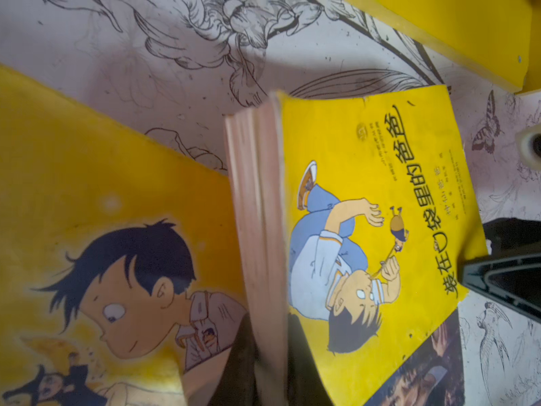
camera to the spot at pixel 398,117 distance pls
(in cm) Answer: Roughly 14.5 centimetres.
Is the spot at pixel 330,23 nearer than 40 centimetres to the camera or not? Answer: Yes.
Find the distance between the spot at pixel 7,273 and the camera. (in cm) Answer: 7.1 centimetres from the camera.
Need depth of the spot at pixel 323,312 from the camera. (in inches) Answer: Looks like 4.4 inches.
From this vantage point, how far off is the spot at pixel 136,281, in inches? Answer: It's 3.5 inches away.
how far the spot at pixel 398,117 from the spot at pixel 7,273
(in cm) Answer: I get 19.3 centimetres.
